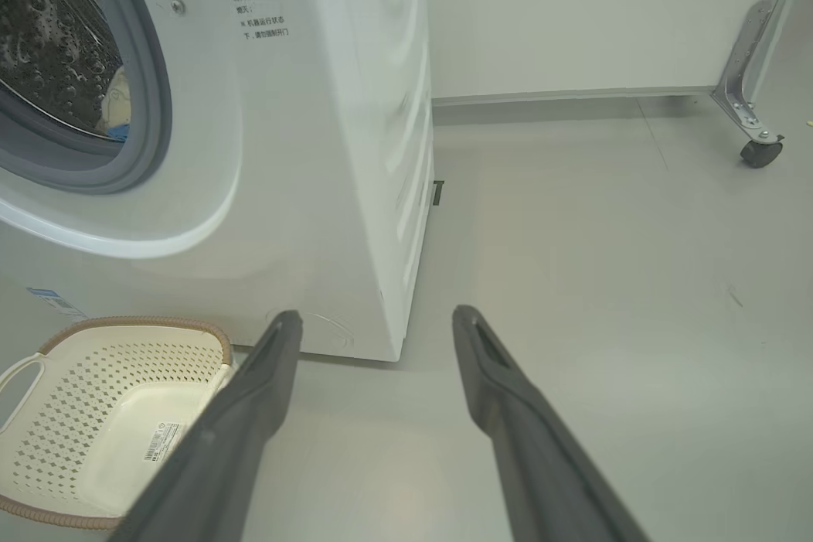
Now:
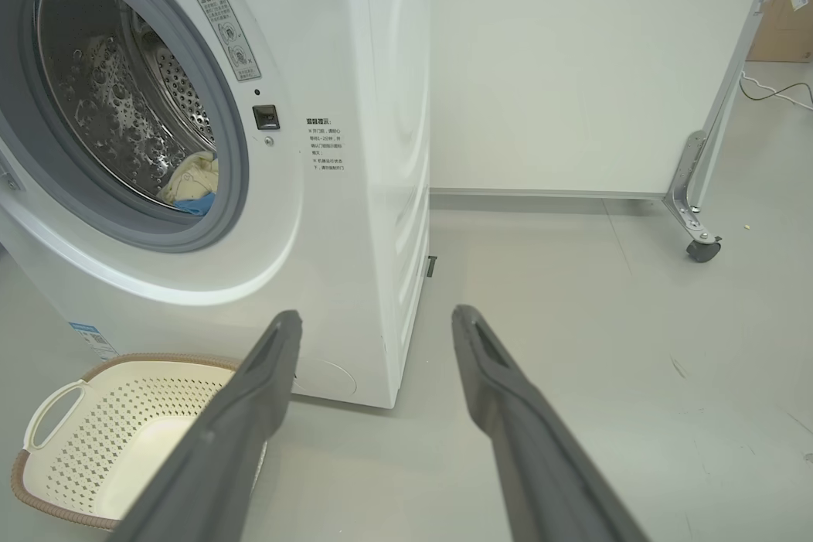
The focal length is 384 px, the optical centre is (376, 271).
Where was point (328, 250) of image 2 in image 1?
[289, 172]
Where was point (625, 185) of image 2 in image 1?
[668, 79]
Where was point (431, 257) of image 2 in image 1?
[437, 181]
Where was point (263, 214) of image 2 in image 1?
[197, 128]
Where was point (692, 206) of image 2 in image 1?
[747, 100]
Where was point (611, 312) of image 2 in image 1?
[654, 233]
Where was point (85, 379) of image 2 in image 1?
[42, 351]
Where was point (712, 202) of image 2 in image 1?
[770, 93]
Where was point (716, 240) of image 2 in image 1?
[777, 139]
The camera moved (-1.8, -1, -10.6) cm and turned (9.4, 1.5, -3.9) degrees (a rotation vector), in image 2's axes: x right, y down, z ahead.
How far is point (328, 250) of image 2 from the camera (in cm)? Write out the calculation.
Match in image 1: (289, 172)
Lens distortion: small
Without the rotation = (289, 172) rotated by (-9.4, -1.5, 3.9) degrees = (286, 231)
Parallax in x = 286 − 328 = -42 px
Pixels from centre = 286 − 376 = -90 px
Depth = (focal length × move right − pixels from centre × move ahead) / parallax = (384 × (-1.8) − (-90) × (-10.6)) / (-42) = (-691.2 − 954) / (-42) = -1645.2 / (-42) = 39.2 cm
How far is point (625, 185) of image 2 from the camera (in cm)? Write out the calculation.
Match in image 1: (668, 79)
Lens distortion: too large to triangulate
Depth ≈ 90.8 cm
